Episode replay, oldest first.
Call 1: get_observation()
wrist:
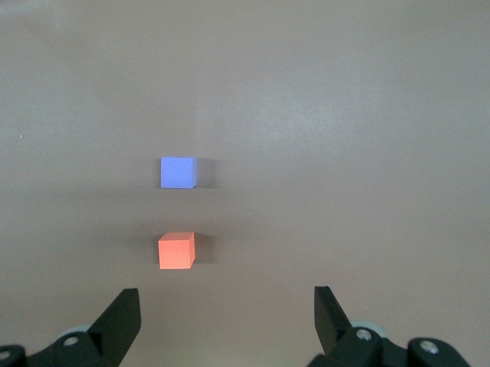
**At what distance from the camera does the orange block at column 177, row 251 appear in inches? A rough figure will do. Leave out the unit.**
24

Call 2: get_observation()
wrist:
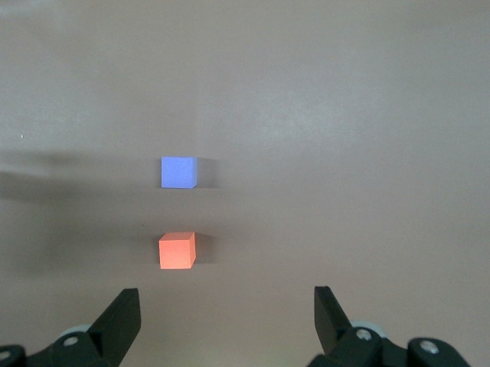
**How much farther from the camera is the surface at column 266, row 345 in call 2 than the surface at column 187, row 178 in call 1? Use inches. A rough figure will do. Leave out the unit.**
4

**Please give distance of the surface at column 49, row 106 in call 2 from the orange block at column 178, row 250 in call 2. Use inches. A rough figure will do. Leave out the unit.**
16

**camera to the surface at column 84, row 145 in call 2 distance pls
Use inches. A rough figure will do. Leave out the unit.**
25

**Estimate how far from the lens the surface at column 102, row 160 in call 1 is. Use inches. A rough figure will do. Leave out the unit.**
25

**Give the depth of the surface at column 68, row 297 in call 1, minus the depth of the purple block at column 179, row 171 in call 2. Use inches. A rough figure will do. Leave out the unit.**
4

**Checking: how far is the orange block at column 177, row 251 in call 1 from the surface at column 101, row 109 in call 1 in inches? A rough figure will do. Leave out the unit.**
13

